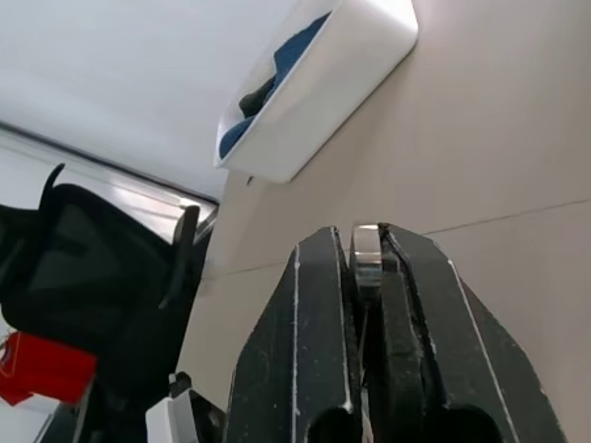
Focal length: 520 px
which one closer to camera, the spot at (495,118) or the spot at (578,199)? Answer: spot at (578,199)
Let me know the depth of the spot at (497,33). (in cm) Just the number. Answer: 38.8
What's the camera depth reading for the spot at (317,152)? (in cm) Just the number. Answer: 59.6
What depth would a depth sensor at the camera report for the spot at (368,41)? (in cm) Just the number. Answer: 46.7
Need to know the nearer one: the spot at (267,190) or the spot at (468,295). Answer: spot at (468,295)
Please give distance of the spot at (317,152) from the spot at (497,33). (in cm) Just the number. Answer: 25.3
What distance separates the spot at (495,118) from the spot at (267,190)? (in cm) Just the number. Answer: 38.2
